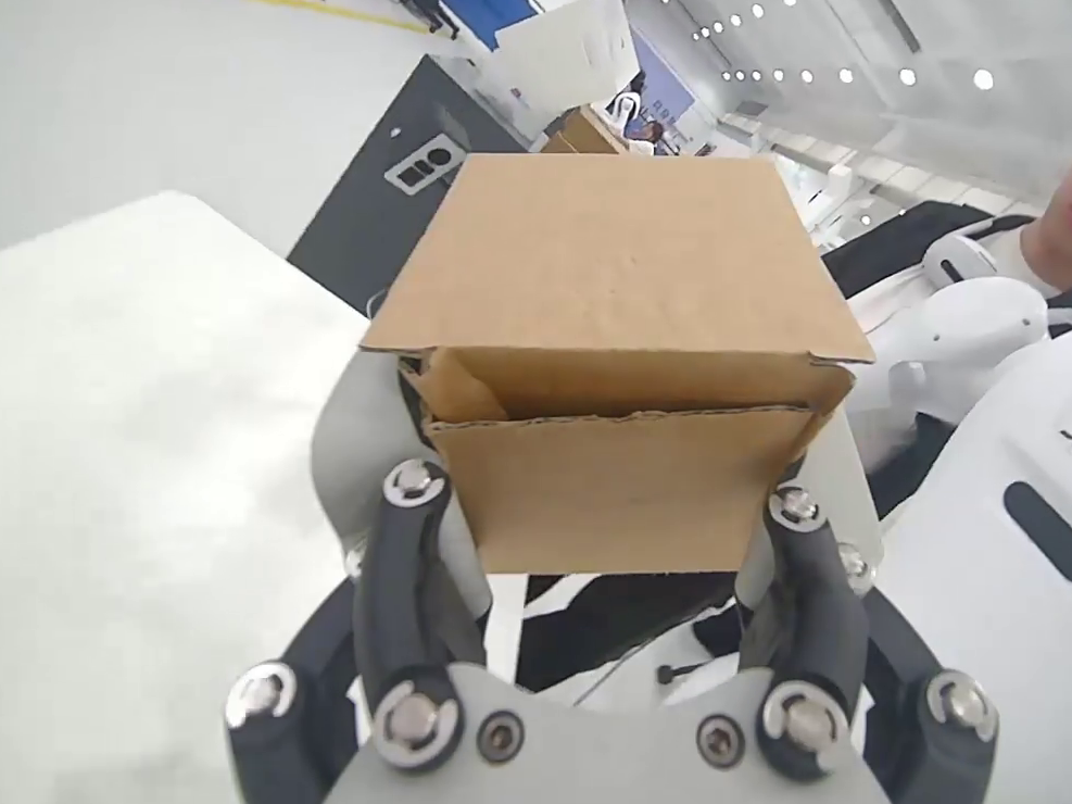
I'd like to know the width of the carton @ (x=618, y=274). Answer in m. 0.08 m
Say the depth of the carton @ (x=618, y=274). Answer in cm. 10 cm
